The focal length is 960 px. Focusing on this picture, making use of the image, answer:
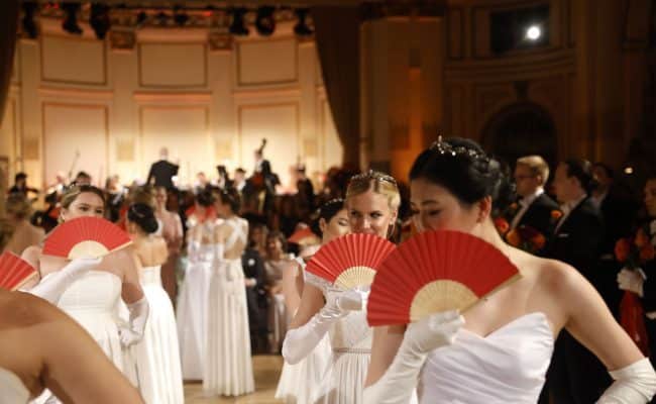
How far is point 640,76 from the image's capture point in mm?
12961

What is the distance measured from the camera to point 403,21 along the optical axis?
1420cm

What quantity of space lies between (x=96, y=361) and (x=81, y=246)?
3.08m

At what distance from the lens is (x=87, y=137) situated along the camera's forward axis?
1761cm

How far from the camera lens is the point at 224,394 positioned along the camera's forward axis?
7637 millimetres

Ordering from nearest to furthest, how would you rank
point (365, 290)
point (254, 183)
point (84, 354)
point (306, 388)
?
point (84, 354), point (365, 290), point (306, 388), point (254, 183)

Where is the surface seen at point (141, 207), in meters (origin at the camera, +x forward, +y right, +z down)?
(6.28, -1.21, 0.04)

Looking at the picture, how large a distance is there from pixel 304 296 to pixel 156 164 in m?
7.74

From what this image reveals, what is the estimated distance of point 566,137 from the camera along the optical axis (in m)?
14.2

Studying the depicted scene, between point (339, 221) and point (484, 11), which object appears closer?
point (339, 221)

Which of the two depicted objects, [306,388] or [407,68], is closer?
[306,388]

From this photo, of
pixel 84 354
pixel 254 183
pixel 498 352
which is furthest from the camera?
pixel 254 183

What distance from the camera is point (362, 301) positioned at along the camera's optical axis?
3.09 m

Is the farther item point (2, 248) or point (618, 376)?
point (618, 376)

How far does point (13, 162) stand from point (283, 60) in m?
5.10

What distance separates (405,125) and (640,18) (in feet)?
11.6

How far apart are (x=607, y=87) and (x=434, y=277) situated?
1166 cm

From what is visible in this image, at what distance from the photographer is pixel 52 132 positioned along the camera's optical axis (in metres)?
17.2

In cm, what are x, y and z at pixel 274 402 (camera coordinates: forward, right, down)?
(729, -41, 151)

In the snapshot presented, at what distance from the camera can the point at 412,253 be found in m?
1.95

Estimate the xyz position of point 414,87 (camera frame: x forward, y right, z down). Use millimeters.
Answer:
(14336, 1282, -1702)

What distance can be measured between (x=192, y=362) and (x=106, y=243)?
4.42 m

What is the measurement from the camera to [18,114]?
16625 mm
